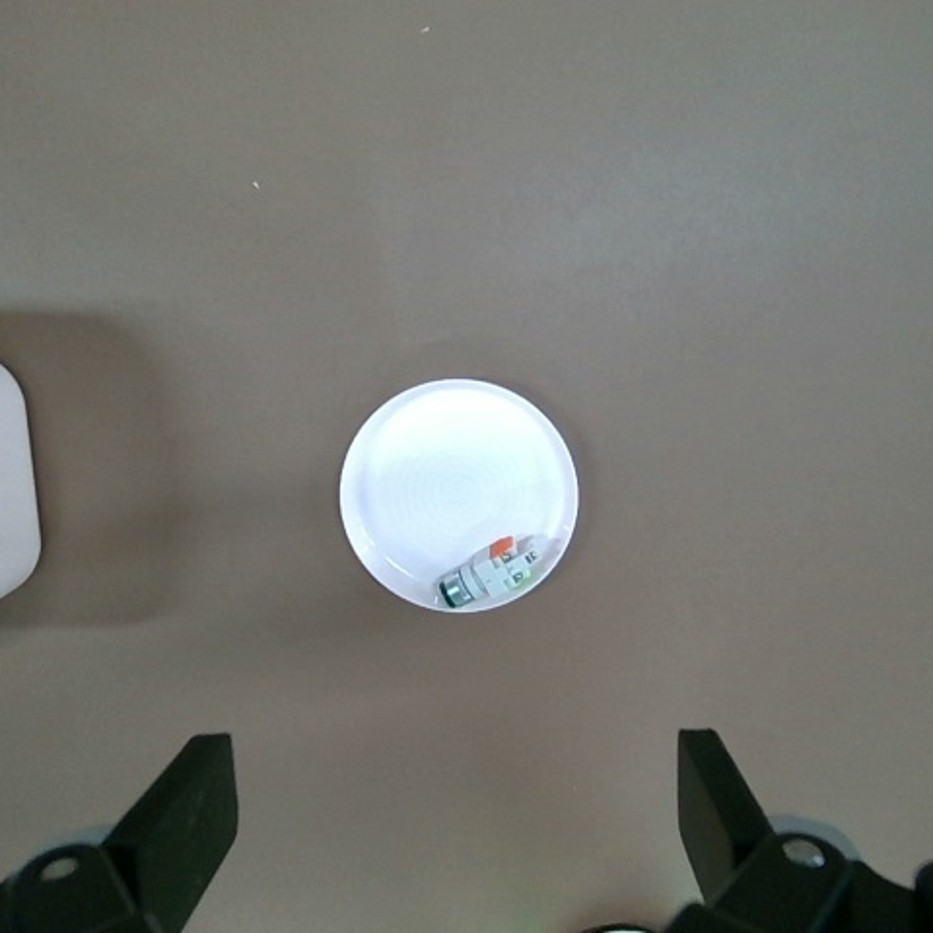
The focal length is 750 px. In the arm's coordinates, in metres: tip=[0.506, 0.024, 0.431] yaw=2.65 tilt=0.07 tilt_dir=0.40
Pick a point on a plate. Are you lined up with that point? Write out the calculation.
Plate: at (455, 467)
Spot straight below the gripper: (509, 453)
Gap right in the picture ≈ -0.042 m
Gap up in the picture ≈ -0.010 m
Picture right, in the arm's axes = (cos(yaw), sin(yaw)) = (cos(2.65), sin(2.65)) = (-0.882, 0.472)
Picture up, in the arm's axes = (-sin(yaw), cos(yaw)) = (-0.472, -0.882)
Move = gap right * picture right + gap up * picture up = -0.042 * (-0.882, 0.472) + (-0.010) * (-0.472, -0.882) = (0.042, -0.011) m
Target = tip + move = (0.506, 0.024) + (0.042, -0.011) = (0.548, 0.013) m
Distance to move = sqrt(0.042^2 + (-0.011)^2) = 0.043 m
Lined up (within 0.02 m)? 0.043 >= 0.02, so no
